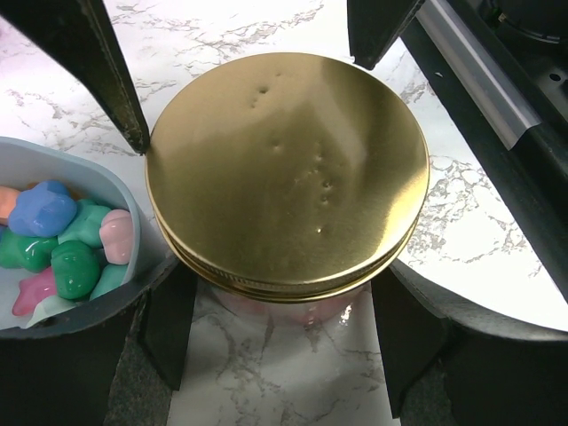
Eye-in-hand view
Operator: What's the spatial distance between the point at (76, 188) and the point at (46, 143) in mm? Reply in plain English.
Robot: The straight-line distance between the point at (76, 188) and the point at (46, 143) is 63 millimeters.
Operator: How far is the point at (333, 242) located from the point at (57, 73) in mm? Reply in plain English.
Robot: The vector from the point at (333, 242) to the point at (57, 73) has a length of 210 millimeters.
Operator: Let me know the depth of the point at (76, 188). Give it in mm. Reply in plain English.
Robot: The estimated depth of the point at (76, 188) from the camera is 142 millimeters.
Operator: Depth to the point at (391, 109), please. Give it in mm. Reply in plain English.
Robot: Seen from the camera, the point at (391, 109) lies at a depth of 107 millimeters.
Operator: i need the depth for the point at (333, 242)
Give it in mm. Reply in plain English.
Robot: In camera coordinates, the point at (333, 242) has a depth of 89 millimeters.
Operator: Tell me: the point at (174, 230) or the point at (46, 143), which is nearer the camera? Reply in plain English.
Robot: Comparing the point at (174, 230) with the point at (46, 143), the nearer to the camera is the point at (174, 230).
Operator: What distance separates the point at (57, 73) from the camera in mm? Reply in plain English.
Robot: The point at (57, 73) lies at roughly 205 millimeters from the camera.
